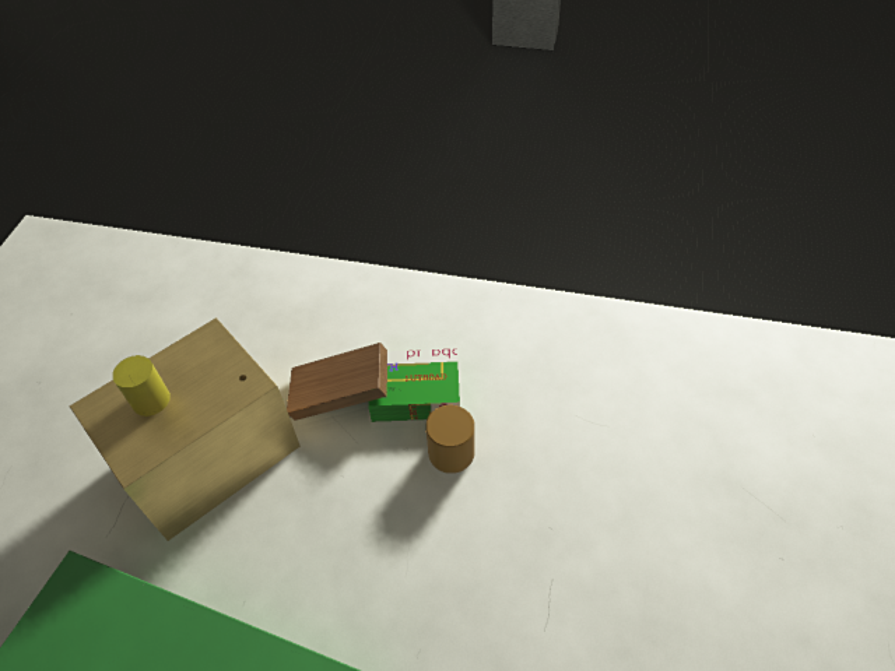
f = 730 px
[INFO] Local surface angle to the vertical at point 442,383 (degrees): 90
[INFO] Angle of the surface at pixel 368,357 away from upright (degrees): 69
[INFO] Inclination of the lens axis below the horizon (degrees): 52
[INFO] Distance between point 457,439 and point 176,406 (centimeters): 17.9
